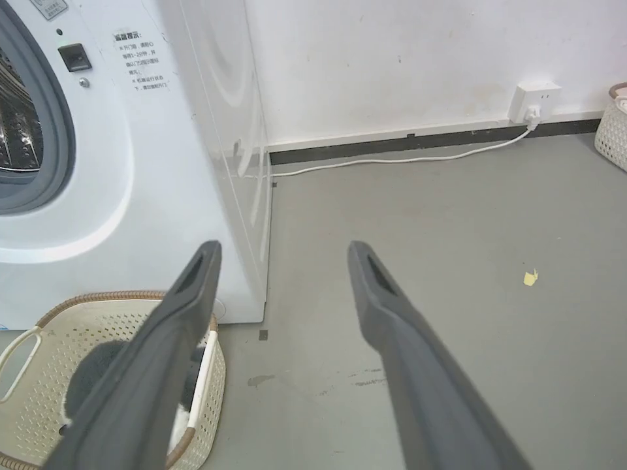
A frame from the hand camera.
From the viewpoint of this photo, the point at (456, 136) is 90.1 cm away.
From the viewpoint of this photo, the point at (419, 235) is 72.9 cm away.
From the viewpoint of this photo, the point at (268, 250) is 70.4 cm away.
